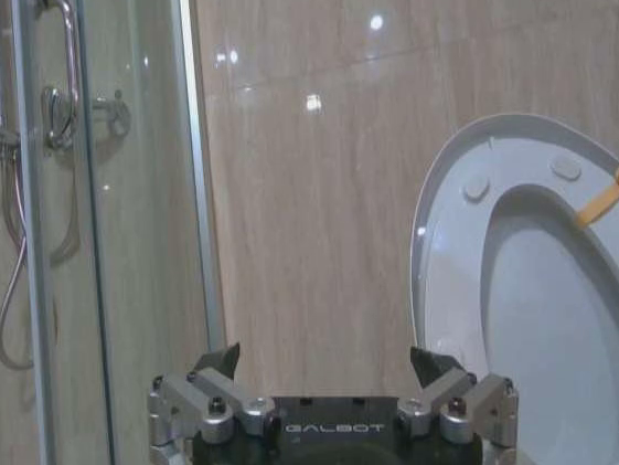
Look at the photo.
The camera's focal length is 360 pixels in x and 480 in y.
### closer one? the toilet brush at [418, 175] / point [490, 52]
not visible

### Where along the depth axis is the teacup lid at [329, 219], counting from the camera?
can't see any teacup lid

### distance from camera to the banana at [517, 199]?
no banana in view

